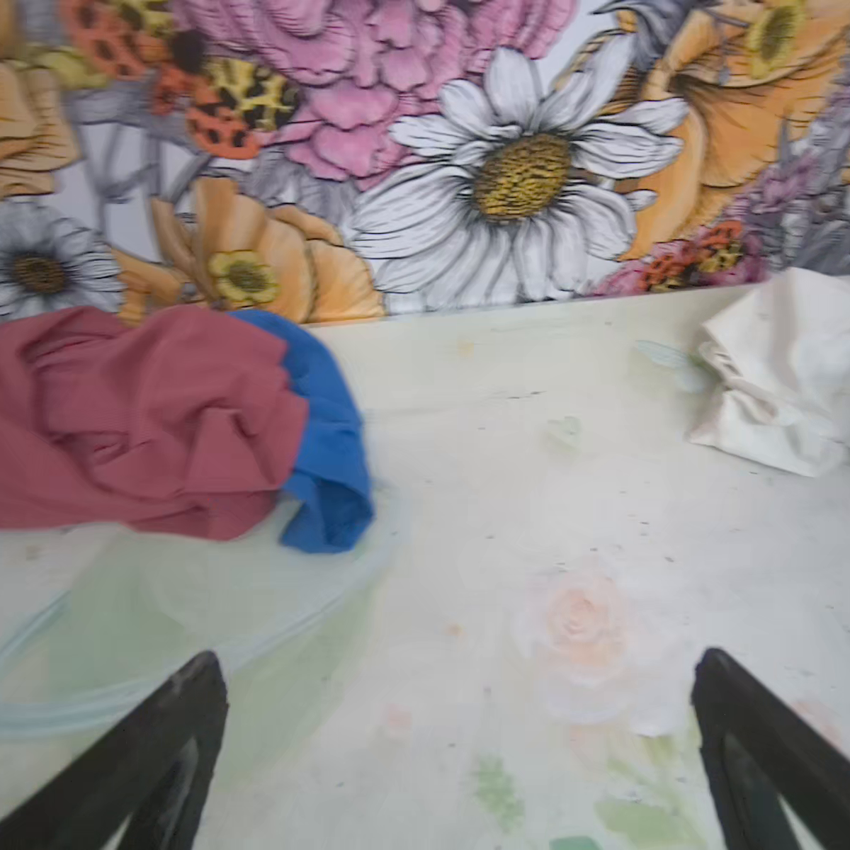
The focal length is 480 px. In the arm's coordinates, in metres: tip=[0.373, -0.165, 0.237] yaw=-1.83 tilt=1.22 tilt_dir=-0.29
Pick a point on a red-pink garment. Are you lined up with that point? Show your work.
Red-pink garment: pixel (94, 420)
Going straight down, the gripper lands at: (422, 817)
Offset right in the picture: about -0.211 m
Offset up in the picture: about 0.172 m
Picture right, in the arm's axes = (cos(yaw), sin(yaw)) = (cos(-1.83), sin(-1.83)) = (-0.256, -0.967)
Picture up, in the arm's axes = (-sin(yaw), cos(yaw)) = (0.967, -0.256)
Move = offset right * picture right + offset up * picture up = -0.211 * (-0.256, -0.967) + 0.172 * (0.967, -0.256) = (0.220, 0.160) m
Goal = tip + move = (0.373, -0.165) + (0.220, 0.160) = (0.593, -0.005) m
Distance to move = sqrt(0.220^2 + 0.160^2) = 0.272 m
Lined up (within 0.02 m)? 0.272 >= 0.02, so no
